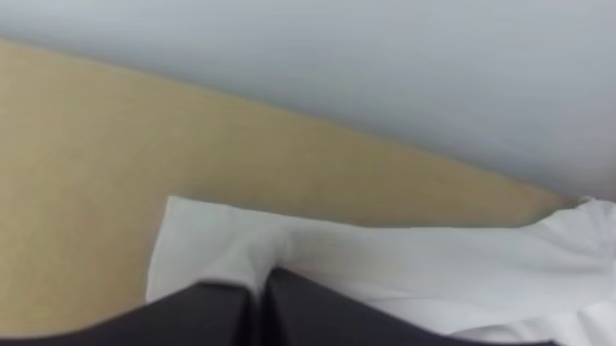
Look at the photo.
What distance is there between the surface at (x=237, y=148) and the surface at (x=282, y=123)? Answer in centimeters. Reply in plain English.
Straight-line distance, the surface at (x=237, y=148) to the surface at (x=282, y=123): 5.1 centimeters.

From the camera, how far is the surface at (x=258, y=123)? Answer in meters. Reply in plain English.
Along the camera's viewing axis, the surface at (x=258, y=123) is 0.283 meters out.

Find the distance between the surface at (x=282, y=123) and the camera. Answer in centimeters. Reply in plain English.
The distance between the lens and the surface at (x=282, y=123) is 29.7 centimeters.

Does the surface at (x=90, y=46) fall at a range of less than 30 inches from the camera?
Yes.

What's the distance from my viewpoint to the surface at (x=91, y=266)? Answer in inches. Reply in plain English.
The surface at (x=91, y=266) appears at a camera distance of 6.2 inches.

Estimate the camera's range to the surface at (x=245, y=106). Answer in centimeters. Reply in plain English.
The camera is separated from the surface at (x=245, y=106) by 29.0 centimeters.

